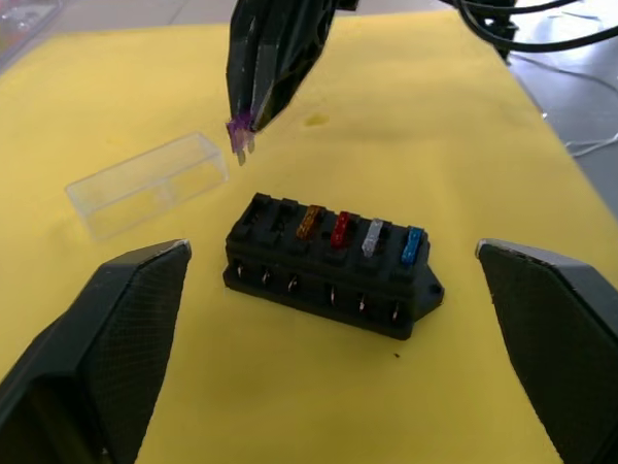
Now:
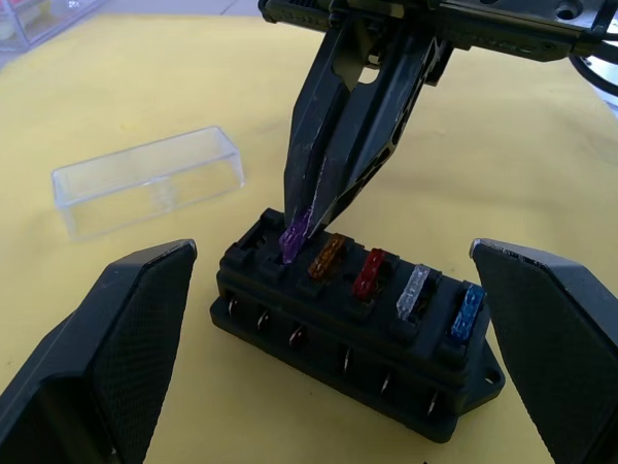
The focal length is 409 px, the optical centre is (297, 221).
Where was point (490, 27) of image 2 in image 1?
moved
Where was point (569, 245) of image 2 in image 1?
[486, 193]
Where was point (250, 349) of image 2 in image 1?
[259, 301]
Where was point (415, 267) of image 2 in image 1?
[372, 221]
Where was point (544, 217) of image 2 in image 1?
[467, 174]
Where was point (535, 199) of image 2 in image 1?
[460, 161]
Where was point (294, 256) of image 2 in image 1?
[283, 225]
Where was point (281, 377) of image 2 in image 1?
[286, 317]
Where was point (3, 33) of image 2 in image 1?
out of view
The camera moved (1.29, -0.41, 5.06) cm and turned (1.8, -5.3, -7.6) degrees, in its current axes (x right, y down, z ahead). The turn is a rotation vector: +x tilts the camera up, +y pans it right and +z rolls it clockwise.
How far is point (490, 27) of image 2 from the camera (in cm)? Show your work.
Same point in image 1: it moved, so can't triangulate
Depth by eye ≈ 11.8 cm
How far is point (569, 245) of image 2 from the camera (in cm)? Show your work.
Same point in image 1: (486, 193)
Lens distortion: small
Corrected for the turn = (486, 193) rotated by (-1.8, 5.3, 7.6) degrees = (535, 234)
Parallax in x = 535 − 569 = -34 px
Pixels from centre = 535 − 297 = 238 px
Depth = (focal length × move right − pixels from centre × move ahead) ÷ parallax = (409 × 1.29 − 238 × 5.06) ÷ (-34) = (527.61 − 1204.28) ÷ (-34) = -676.67 ÷ (-34) = 19.9 cm
